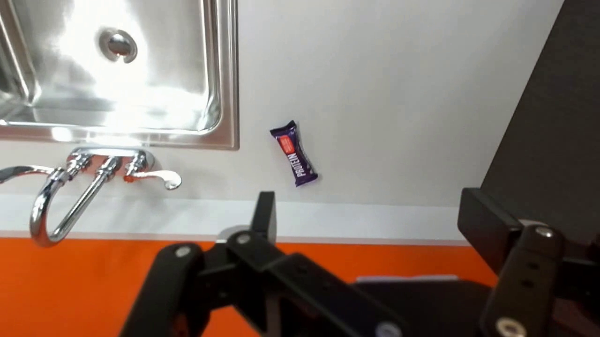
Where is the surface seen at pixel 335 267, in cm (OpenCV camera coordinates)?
(6.0, 18.1, 63.1)

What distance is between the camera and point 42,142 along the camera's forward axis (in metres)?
0.634

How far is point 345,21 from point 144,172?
1.402 ft

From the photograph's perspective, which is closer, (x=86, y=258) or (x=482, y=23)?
(x=482, y=23)

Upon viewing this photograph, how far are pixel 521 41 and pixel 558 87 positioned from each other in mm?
96

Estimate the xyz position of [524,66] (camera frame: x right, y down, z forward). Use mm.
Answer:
(381, -178, 592)

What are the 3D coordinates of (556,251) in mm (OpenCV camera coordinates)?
(79, 25, 107)

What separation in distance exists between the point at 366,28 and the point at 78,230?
0.612 metres

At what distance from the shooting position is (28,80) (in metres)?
0.653

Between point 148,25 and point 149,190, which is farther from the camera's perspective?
point 149,190

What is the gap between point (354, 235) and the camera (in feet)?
2.237

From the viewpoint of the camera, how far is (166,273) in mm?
99

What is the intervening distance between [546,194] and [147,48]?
2.434 ft

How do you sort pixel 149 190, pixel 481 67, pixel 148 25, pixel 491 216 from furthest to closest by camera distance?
pixel 149 190 > pixel 148 25 > pixel 481 67 > pixel 491 216

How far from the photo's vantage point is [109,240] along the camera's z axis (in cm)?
62.5

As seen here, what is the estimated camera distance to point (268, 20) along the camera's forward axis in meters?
0.538

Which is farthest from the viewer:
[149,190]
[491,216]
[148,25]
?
[149,190]

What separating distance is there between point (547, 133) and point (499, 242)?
543 millimetres

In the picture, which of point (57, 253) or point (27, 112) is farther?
point (27, 112)

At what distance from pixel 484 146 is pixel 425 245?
0.227 m

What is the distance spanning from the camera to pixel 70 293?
21.24 inches

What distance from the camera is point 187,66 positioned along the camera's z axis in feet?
2.185

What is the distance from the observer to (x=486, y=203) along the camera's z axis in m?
0.140
